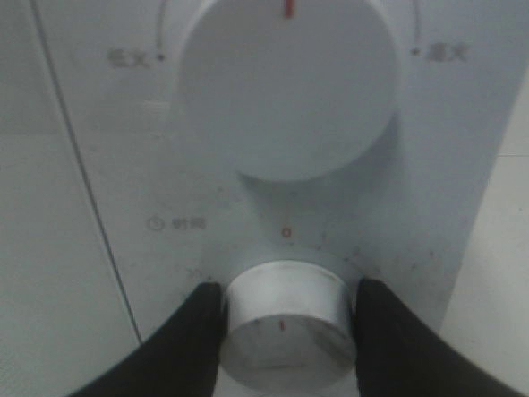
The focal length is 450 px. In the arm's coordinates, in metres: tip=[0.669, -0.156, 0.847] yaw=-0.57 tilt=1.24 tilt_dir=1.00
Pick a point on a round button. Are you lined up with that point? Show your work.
Round button: at (289, 81)
Spot straight below the gripper: (287, 314)
Error right in the image ≈ -0.001 m
Error up in the image ≈ -0.006 m (measured in the arm's xy plane; from this camera angle, the point appears above the landing spot)
Image right, in the arm's axes = (cos(yaw), sin(yaw)) = (cos(-0.57), sin(-0.57)) = (0.842, -0.540)
Image up, in the arm's axes = (-sin(yaw), cos(yaw)) = (0.540, 0.842)
Move = error right × image right + error up × image up = -0.001 × (0.842, -0.540) + (-0.006) × (0.540, 0.842) = (-0.004, -0.005) m
Goal = tip + move = (0.669, -0.156) + (-0.004, -0.005) = (0.665, -0.161) m
Length of the move = √((-0.004)² + (-0.005)²) = 0.006 m
Lined up (within 0.02 m)? 0.006 < 0.02, so yes
